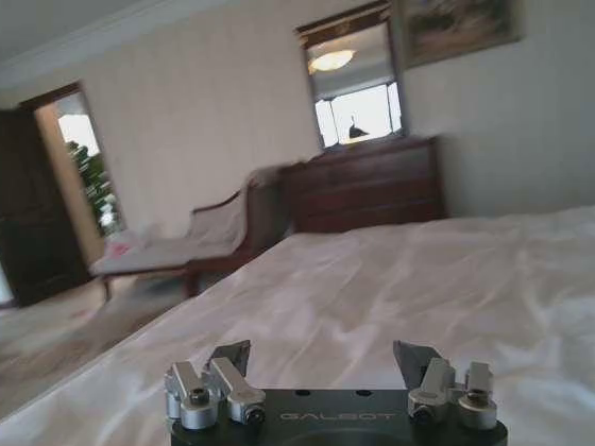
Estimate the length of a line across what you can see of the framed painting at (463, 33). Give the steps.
True size ≈ 78.5 cm
Edge pixels: (402, 33), (517, 33)
Apparent size = 517 − 402 = 115 px
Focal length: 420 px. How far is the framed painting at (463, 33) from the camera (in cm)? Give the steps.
Distance = focal length × true size / apparent size = 420 × 78.5 / 115 = 286.7 cm
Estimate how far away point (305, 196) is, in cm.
318.0
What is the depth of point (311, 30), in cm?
320.6
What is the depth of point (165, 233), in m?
4.300
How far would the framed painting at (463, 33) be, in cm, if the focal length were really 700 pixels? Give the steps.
Distance = focal length × true size / apparent size = 700 × 78.5 / 115 = 477.8 cm
